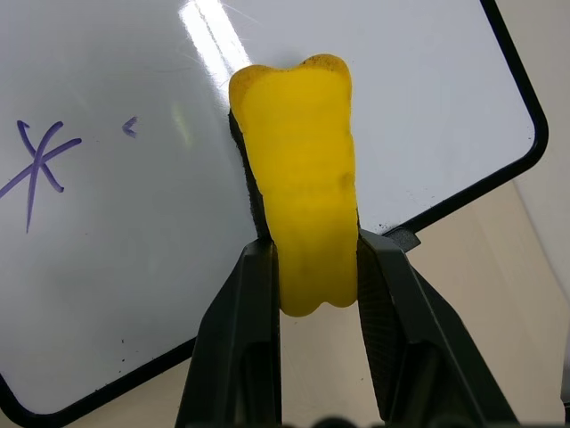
What distance is there between the point at (80, 45) and the point at (285, 152)? -> The 3D distance between the point at (80, 45) and the point at (285, 152) comes to 76 millimetres.
I want to know how far the point at (364, 43) is from the camera. -> The camera depth at the point at (364, 43) is 118 millimetres.
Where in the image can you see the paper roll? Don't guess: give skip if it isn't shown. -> skip
Locate the tiny blue tick and estimate the distance from the camera (millimetres). Don't guess: give skip if it isn't shown. -> (126, 127), 111 millimetres
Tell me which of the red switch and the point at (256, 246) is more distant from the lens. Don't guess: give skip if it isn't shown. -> skip
